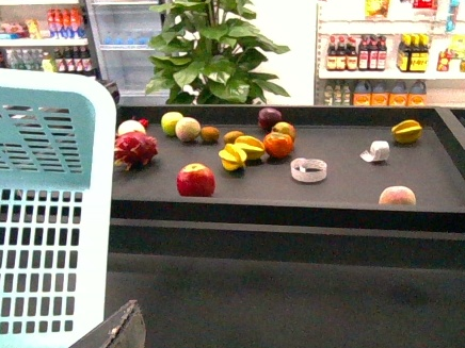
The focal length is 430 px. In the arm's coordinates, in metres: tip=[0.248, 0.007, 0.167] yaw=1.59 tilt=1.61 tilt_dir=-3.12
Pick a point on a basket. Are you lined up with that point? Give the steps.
Basket: pixel (22, 141)
Going straight down, the gripper lands: below the image
Error right in the image ~ -0.270 m
Error up in the image ~ 0.342 m
Image right, in the arm's axes = (cos(yaw), sin(yaw)) = (cos(1.59), sin(1.59)) = (-0.019, 1.000)
Image up, in the arm's axes = (-sin(yaw), cos(yaw)) = (-1.000, -0.019)
Move = error right * image right + error up * image up = -0.270 * (-0.019, 1.000) + 0.342 * (-1.000, -0.019) = (-0.337, -0.276) m
Target = tip + move = (0.248, 0.007) + (-0.337, -0.276) = (-0.089, -0.269) m
Length of the move = sqrt((-0.337)**2 + (-0.276)**2) = 0.436 m
Lined up (within 0.02 m)? 0.436 >= 0.02, so no
